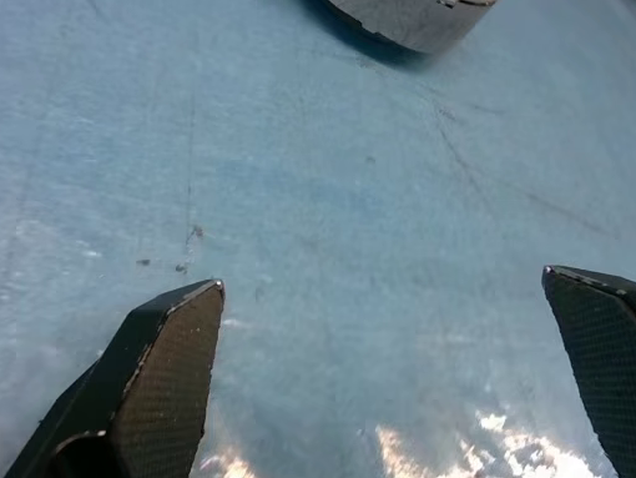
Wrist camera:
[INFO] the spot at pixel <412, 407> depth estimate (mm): 129
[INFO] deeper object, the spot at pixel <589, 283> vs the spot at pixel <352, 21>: spot at pixel <352, 21>
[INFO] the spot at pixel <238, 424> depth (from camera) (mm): 110
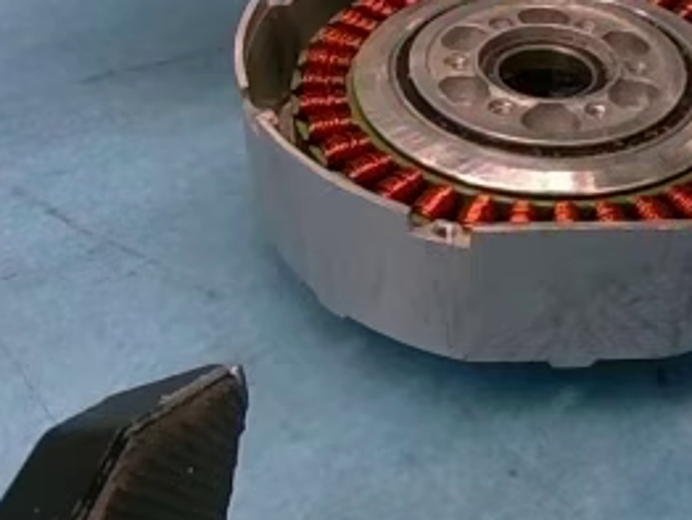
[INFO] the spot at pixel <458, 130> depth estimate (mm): 145
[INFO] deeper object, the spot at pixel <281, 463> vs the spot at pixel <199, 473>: spot at pixel <281, 463>
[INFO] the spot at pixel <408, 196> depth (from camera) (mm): 135
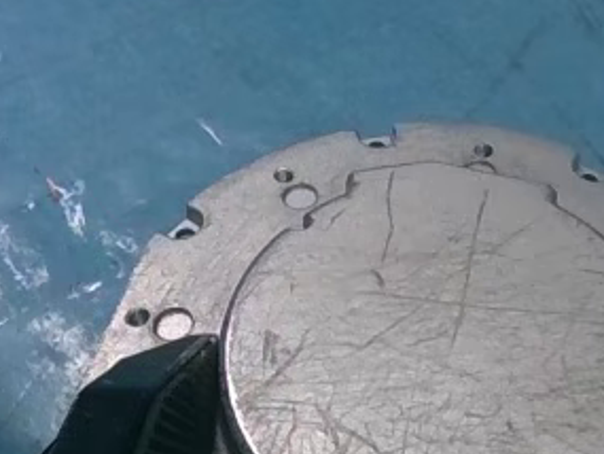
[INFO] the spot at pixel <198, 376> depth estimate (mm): 94
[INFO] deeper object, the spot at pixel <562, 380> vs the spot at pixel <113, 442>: spot at pixel <562, 380>
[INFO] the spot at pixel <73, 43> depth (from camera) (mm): 228
